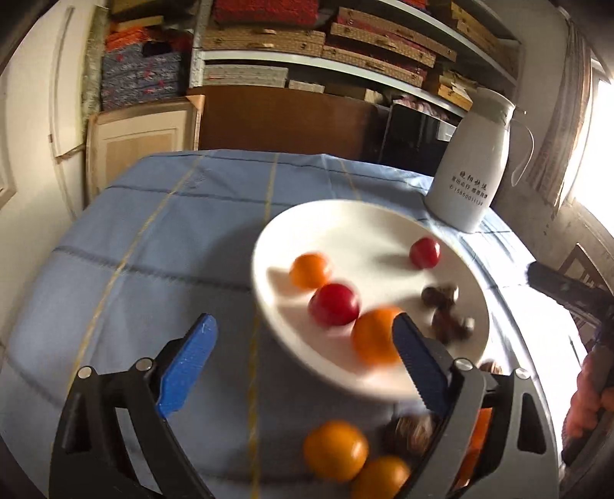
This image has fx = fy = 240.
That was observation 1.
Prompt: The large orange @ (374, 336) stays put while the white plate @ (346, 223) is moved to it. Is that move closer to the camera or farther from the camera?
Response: Closer

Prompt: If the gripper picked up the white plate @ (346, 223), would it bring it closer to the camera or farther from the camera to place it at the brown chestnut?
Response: Closer

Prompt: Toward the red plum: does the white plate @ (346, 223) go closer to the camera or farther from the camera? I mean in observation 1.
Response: Closer

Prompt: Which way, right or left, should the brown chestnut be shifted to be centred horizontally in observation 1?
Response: Left

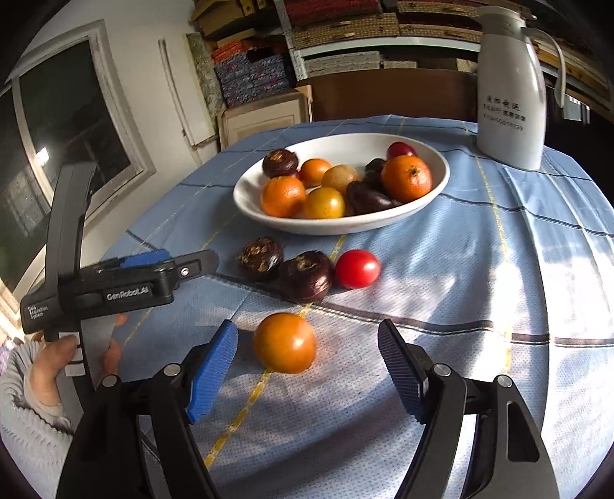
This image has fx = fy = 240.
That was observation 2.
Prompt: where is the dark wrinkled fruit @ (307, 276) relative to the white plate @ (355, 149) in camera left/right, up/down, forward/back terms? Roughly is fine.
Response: Left: 7 centimeters, down: 19 centimeters and back: 17 centimeters

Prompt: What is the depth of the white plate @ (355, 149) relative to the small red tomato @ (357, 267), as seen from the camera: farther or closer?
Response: Farther

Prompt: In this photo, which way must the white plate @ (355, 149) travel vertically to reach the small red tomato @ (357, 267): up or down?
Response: Down

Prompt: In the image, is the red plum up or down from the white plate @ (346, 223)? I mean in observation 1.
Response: Down

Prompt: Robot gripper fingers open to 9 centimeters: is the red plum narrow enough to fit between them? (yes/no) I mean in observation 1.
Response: Yes

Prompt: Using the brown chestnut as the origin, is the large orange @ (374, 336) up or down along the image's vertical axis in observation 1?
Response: Up

